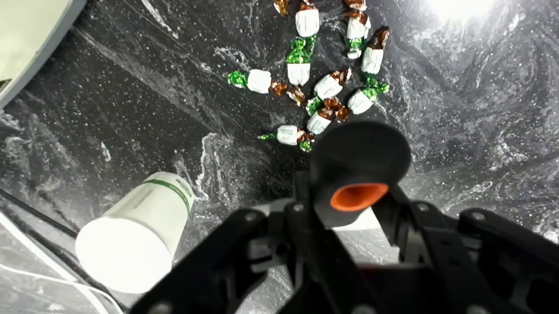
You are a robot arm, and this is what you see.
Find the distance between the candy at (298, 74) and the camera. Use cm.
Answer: 30.0 centimetres.
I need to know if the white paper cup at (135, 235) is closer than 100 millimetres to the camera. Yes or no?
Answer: No.
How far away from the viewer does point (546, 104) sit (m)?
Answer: 0.314 metres.
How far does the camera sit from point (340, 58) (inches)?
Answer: 12.0 inches.
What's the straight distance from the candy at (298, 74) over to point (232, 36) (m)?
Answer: 0.072 metres.
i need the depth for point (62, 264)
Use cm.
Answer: 45.1 centimetres.
